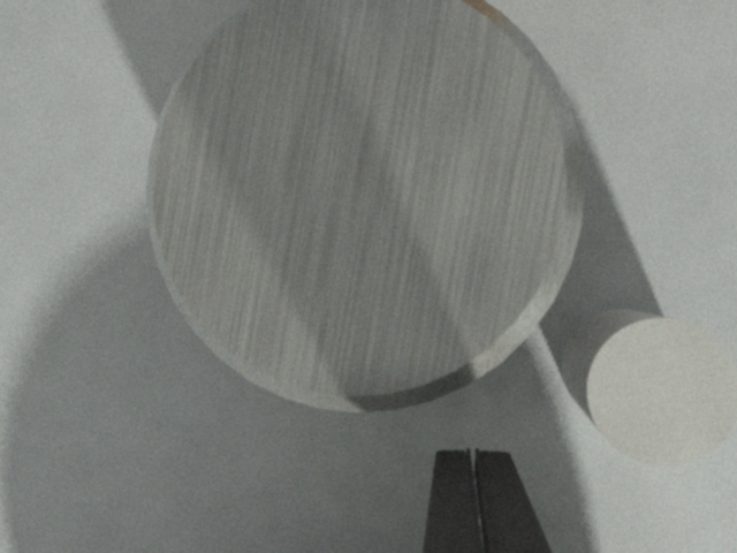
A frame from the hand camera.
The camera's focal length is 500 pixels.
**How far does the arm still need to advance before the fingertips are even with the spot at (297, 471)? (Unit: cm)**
1.5

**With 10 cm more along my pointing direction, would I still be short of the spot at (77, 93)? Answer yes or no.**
no

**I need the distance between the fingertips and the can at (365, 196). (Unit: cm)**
6.1

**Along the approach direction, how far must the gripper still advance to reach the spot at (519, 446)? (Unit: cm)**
1.3

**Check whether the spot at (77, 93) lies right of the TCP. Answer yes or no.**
no

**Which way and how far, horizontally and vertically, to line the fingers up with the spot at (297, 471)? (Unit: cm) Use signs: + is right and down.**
[-4.3, 1.4]

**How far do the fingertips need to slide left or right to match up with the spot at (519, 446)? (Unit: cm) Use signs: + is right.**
1.3

